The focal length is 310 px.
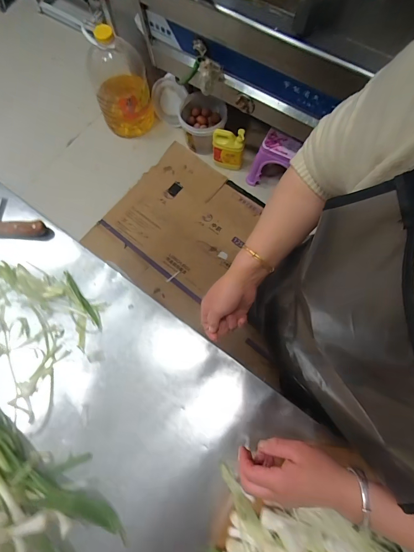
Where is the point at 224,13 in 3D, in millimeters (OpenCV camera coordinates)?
(53, -778, 931)

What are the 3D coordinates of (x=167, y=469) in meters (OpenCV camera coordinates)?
(-0.070, 0.343, 0.557)

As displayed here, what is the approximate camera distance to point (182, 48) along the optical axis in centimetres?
122.1

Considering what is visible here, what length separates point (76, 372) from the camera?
1.973ft

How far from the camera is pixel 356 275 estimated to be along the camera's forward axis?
0.25 meters

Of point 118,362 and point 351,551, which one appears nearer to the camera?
point 351,551

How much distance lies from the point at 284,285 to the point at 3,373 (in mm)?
567

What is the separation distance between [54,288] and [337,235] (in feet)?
1.86

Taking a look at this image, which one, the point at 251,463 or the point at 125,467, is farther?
the point at 125,467

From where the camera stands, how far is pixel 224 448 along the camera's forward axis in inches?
22.29

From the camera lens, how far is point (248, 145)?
64.60 inches

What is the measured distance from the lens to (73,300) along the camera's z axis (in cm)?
64.6

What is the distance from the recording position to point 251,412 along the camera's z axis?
58.6 cm

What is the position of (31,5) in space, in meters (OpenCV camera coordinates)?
(-1.115, -1.715, 1.993)

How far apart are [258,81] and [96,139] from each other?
3.466 feet

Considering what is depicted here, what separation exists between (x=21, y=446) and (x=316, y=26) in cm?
122.8

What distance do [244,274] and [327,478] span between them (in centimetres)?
27.0

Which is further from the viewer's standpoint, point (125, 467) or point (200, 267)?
point (200, 267)

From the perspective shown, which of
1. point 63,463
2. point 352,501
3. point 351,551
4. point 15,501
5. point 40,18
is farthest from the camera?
point 40,18

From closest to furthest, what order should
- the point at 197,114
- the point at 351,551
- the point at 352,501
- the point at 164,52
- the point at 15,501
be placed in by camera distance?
the point at 352,501, the point at 351,551, the point at 15,501, the point at 164,52, the point at 197,114

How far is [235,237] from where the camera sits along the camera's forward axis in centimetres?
151.3

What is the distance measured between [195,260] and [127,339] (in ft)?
3.01

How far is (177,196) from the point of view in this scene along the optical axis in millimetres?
1638
